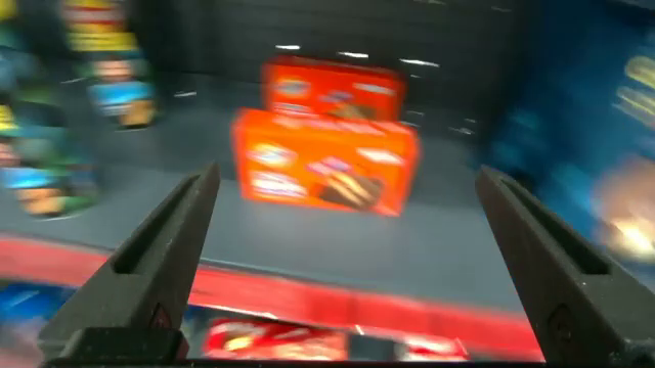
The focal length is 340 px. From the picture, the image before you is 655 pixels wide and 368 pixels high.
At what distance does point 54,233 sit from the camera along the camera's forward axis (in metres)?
0.342

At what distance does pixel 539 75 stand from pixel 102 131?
588 mm

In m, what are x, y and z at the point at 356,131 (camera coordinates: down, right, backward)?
(-0.053, 0.029, -0.352)

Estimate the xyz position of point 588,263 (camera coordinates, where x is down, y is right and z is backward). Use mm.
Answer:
(20, 63, -81)

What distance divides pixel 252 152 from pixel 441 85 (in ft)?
1.002

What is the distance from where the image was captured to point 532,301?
90 millimetres

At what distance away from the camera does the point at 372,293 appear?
333 millimetres

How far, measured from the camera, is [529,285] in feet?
0.301

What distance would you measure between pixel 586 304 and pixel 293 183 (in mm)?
335

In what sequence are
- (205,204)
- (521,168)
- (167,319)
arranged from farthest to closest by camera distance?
(521,168), (205,204), (167,319)

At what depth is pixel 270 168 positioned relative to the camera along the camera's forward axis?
37.5cm

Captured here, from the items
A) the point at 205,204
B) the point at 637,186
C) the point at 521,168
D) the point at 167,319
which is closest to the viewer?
the point at 167,319

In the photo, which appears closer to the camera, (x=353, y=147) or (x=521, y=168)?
(x=353, y=147)

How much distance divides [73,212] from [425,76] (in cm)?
47.8

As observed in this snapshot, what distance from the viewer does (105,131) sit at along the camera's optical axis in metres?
0.468

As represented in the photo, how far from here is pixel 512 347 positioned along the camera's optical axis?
329mm

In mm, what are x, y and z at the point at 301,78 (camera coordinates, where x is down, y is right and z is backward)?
(-145, -38, -465)

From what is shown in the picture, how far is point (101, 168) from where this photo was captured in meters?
0.416

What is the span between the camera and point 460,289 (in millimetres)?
343

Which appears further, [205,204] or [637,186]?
[637,186]

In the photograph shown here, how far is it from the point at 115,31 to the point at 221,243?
28.6cm

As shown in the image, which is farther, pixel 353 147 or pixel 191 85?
pixel 191 85

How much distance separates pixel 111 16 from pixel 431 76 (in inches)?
16.42
